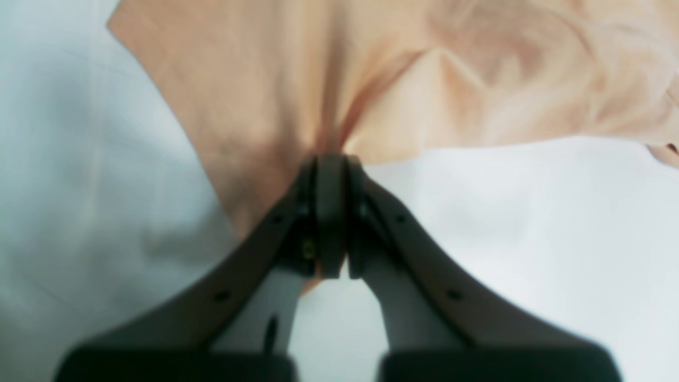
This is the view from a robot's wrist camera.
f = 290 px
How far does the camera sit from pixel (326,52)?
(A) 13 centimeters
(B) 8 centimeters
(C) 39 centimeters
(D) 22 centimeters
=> (A)
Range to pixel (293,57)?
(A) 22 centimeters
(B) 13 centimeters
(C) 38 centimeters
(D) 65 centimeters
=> (B)
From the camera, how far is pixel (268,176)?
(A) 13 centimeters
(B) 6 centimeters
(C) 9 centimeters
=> (A)
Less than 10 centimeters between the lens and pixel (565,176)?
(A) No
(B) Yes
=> (A)
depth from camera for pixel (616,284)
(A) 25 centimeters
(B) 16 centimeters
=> (B)
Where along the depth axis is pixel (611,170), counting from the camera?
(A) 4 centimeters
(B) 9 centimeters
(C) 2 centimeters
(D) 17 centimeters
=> (D)
